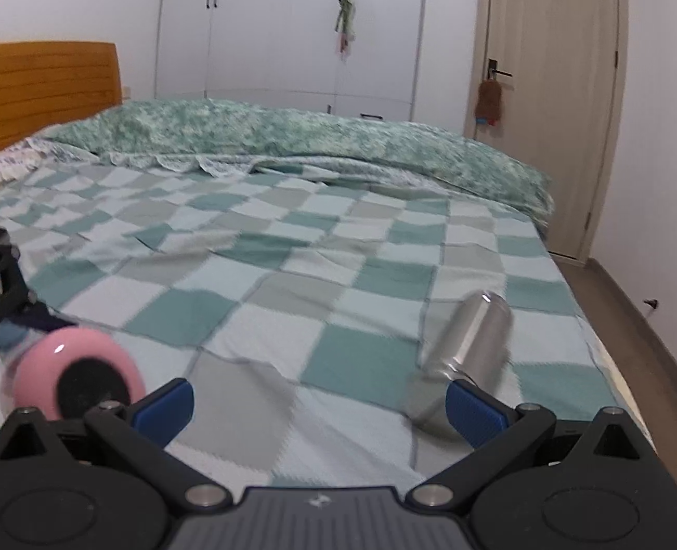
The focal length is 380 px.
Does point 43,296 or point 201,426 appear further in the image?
point 43,296

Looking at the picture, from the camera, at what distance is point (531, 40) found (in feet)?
5.274

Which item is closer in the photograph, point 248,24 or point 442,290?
point 442,290

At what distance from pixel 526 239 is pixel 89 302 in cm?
71.3

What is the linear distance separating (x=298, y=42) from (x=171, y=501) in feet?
7.572

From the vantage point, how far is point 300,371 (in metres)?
0.322

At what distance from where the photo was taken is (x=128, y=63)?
6.193ft

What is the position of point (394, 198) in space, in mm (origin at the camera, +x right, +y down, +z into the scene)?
(129, -176, 881)

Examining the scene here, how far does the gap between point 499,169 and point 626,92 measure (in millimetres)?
1516

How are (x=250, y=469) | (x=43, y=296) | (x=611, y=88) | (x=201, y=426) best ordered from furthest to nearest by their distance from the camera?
(x=611, y=88), (x=43, y=296), (x=201, y=426), (x=250, y=469)

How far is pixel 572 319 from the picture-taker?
40.6 centimetres

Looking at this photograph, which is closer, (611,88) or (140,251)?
(140,251)

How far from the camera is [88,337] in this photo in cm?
16.6

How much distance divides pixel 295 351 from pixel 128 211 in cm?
51.4

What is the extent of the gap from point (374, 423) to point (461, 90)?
6.581ft

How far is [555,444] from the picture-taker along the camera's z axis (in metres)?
0.077

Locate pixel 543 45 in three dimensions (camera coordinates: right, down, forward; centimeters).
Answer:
(110.7, -124.0, 160.1)

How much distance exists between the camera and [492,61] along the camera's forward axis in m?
1.719

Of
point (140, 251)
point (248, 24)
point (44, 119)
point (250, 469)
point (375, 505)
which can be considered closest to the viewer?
point (375, 505)

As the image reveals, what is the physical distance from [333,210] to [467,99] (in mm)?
1528

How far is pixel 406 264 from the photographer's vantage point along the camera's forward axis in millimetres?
522

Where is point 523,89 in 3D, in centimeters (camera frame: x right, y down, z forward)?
(99.5, -99.8, 173.8)

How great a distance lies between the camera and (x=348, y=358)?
1.137 ft
